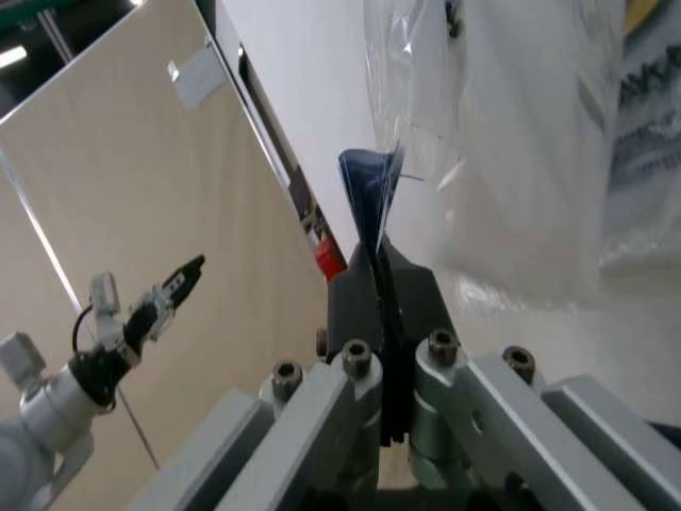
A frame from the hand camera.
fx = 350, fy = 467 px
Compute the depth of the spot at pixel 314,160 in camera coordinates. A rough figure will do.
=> 93 centimetres
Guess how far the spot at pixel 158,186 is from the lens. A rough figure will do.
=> 209 centimetres
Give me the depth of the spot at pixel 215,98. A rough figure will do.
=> 217 centimetres
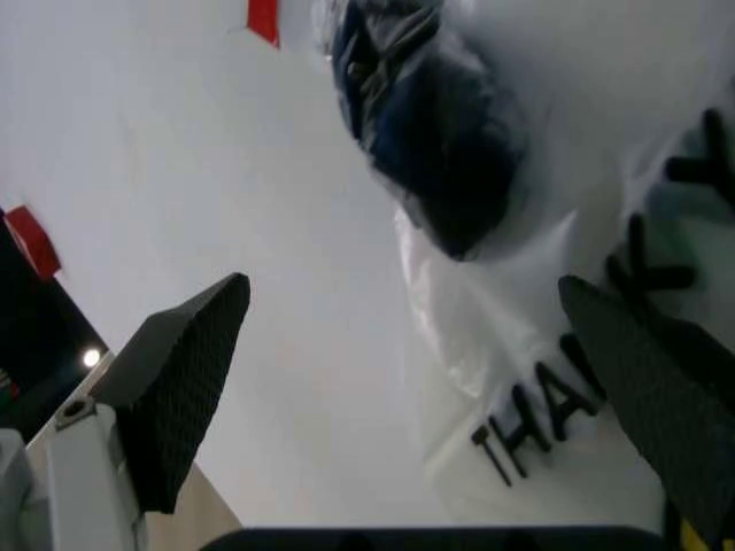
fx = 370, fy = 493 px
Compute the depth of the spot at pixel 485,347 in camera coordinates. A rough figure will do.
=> 16 centimetres
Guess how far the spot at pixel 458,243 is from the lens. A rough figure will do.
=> 14 centimetres
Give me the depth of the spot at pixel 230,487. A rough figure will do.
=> 71 centimetres
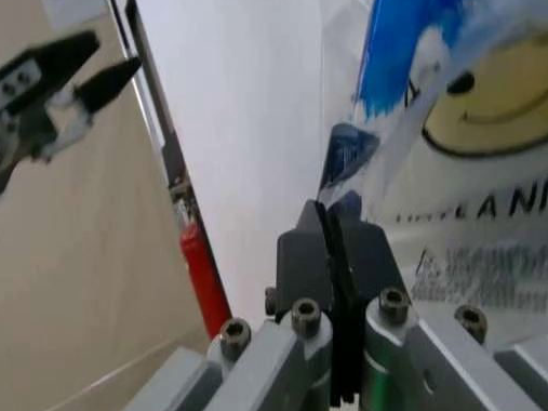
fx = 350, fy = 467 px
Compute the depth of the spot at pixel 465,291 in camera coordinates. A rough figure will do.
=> 33 centimetres
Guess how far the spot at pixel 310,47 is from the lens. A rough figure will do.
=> 48 centimetres
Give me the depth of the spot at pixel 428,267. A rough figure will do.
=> 36 centimetres
